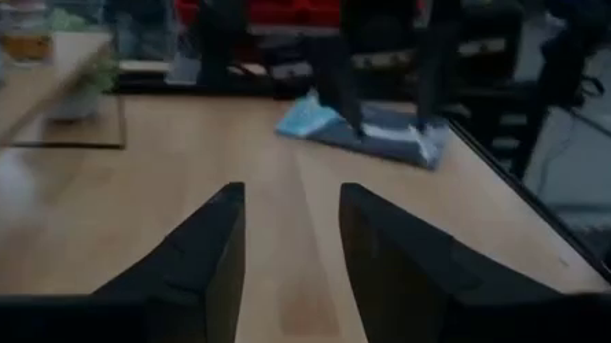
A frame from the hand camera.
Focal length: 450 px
Tool tip moves 0.2 metres along its heading. Still short of the jar located at (26,41) afterwards?
A. No
B. Yes
B. Yes

Q: lateral offset of the jar located at (26,41) from the end effector's fingertips.
A. 0.202 metres to the left
B. 0.202 metres to the right
A. 0.202 metres to the left

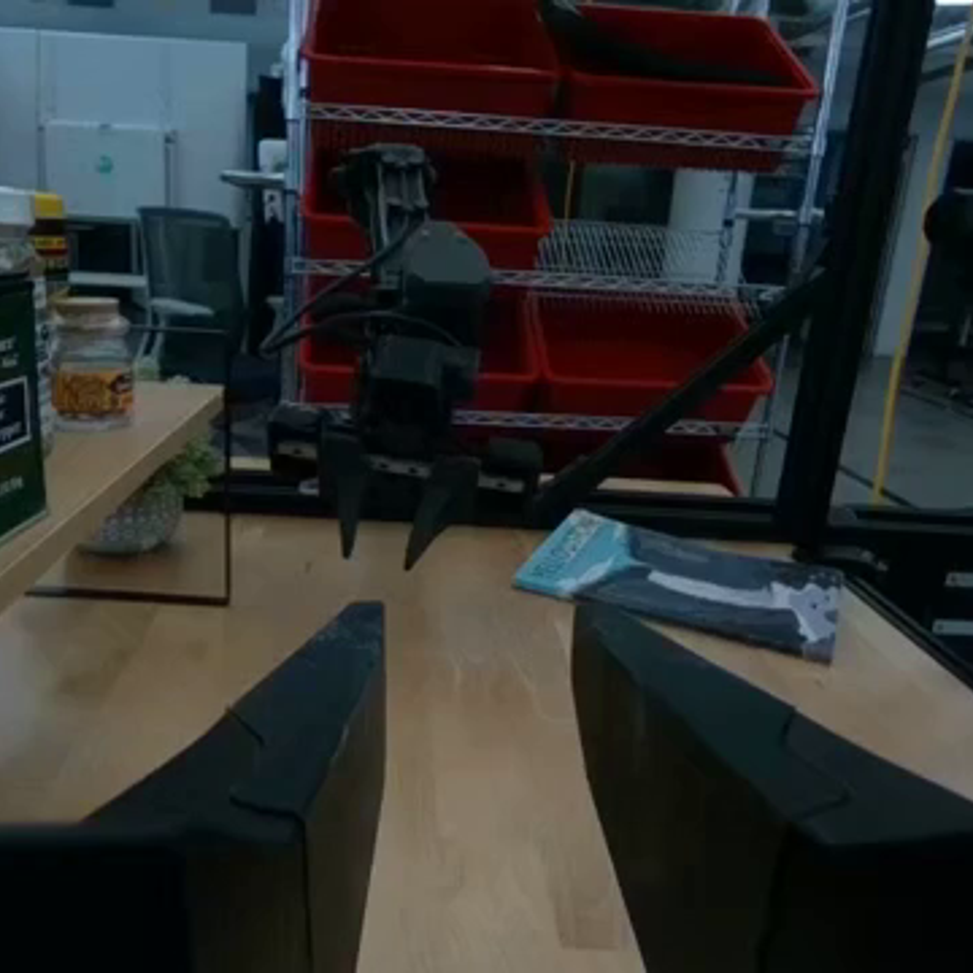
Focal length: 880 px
Tool tip moves 0.7 metres along its heading. Still short of the jar located at (93,366) afterwards?
A. No
B. Yes
A. No

Q: lateral offset of the jar located at (93,366) from the end effector's fingertips.
A. 0.157 metres to the left
B. 0.157 metres to the right
A. 0.157 metres to the left

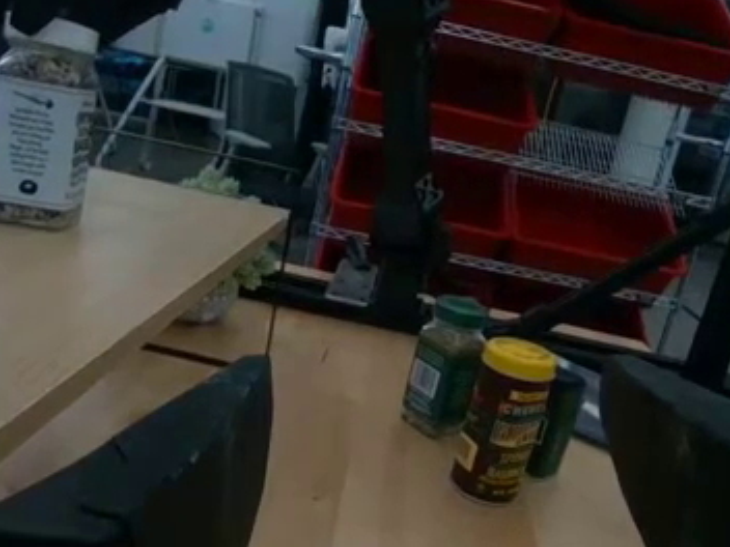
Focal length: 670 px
Tool tip moves 0.3 metres along its heading. Still short of the silver-lidded spice jar located at (42,92) afterwards?
A. Yes
B. No
B. No

Q: lateral offset of the silver-lidded spice jar located at (42,92) from the end effector's fingertips.
A. 0.173 metres to the left
B. 0.173 metres to the right
A. 0.173 metres to the left

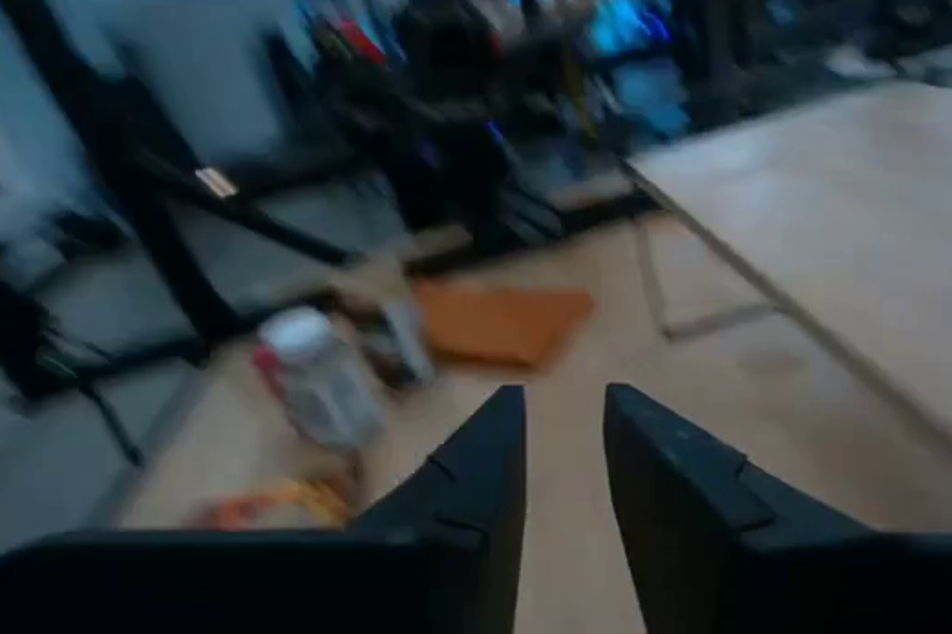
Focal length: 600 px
Tool tip moves 0.16 metres along its heading. Still short of the white-lidded jar located at (322,379) afterwards?
A. Yes
B. No
A. Yes

Q: lateral offset of the white-lidded jar located at (322,379) from the end effector's fingertips.
A. 0.146 metres to the right
B. 0.146 metres to the left
B. 0.146 metres to the left

